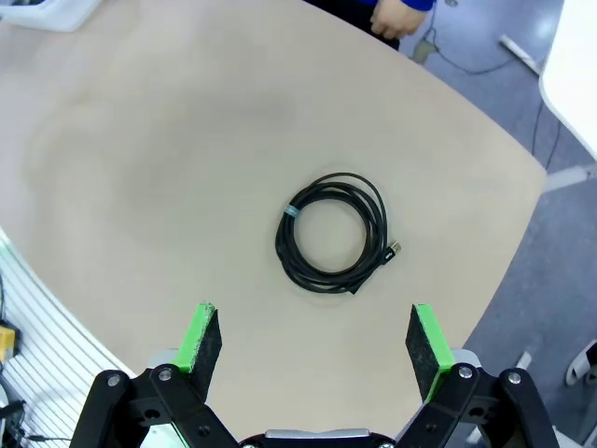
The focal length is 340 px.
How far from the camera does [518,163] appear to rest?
432 millimetres

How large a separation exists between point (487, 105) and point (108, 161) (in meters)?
1.586

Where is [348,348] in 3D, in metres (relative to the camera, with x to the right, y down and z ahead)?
(0.062, 0.149, 0.409)

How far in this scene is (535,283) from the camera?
50.86 inches

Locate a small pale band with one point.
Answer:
[291, 211]

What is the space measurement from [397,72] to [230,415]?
0.537 m

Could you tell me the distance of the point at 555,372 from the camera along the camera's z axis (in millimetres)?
1262

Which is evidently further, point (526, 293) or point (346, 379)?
point (526, 293)

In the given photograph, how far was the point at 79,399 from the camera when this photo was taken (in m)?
0.538

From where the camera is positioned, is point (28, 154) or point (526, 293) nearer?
point (28, 154)

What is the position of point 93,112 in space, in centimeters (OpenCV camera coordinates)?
(-32.3, -18.7, 43.6)

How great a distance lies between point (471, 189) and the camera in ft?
1.403

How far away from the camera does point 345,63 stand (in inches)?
17.40

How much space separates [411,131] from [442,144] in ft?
0.158

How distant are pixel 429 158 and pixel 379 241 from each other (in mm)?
142

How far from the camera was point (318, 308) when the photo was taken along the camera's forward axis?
413 millimetres

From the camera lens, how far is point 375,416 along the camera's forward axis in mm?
402

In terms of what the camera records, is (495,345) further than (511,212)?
Yes
